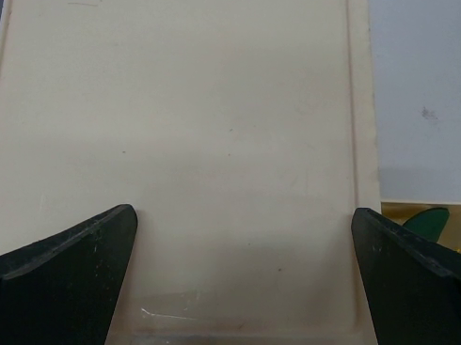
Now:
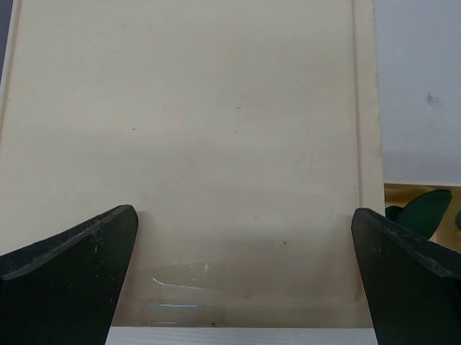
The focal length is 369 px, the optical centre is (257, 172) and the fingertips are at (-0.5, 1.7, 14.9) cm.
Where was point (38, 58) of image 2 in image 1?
[22, 79]
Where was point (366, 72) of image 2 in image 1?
[362, 92]
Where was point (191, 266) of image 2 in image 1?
[183, 295]
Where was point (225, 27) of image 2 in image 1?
[217, 44]
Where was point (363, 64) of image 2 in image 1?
[359, 83]
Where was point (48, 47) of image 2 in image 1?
[33, 67]
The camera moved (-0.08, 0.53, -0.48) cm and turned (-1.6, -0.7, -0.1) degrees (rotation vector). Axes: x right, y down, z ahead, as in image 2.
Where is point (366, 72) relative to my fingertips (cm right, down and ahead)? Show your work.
Same point in image 1: (362, 92)
Lens distortion: small
With the camera's turn undone = (362, 92) rotated by (1.6, 0.7, 0.1) degrees = (368, 81)
Parallax in y = 81 - 72 = 9 px, too small to triangulate
Depth by eye ~ 16.4 cm
Right of the camera = (x - centre x) * depth / focal length = (366 - 257) * 16.4 / 369 = 4.8 cm
Down from the camera = (y - centre y) * depth / focal length = (72 - 172) * 16.4 / 369 = -4.4 cm
Offset = (right, down, depth) - fingertips = (4.8, -4.4, 16.4) - (-0.5, 1.7, 14.9) = (5.3, -6.1, 1.5) cm
Between the fingers? no
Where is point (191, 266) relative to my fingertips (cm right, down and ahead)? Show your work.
Same point in image 1: (183, 295)
Lens distortion: small
With the camera's turn undone = (183, 295) rotated by (1.6, 0.7, 0.1) degrees = (188, 283)
Parallax in y = 283 - 266 = 17 px
Pixels from centre = 283 - 172 = 111 px
Depth = (focal length * move down - pixels from centre * move ahead) / parallax = (369 * 0.53 - 111 * (-0.48)) / 17 = (195.57 - (-53.28)) / 17 = 248.85 / 17 = 14.6 cm
Right of the camera = (x - centre x) * depth / focal length = (191 - 257) * 14.6 / 369 = -2.6 cm
Down from the camera = (y - centre y) * depth / focal length = (266 - 172) * 14.6 / 369 = 3.7 cm
Offset = (right, down, depth) - fingertips = (-2.6, 3.7, 14.6) - (-0.5, 1.7, 14.9) = (-2.1, 2.0, -0.3) cm
Between the fingers? maybe
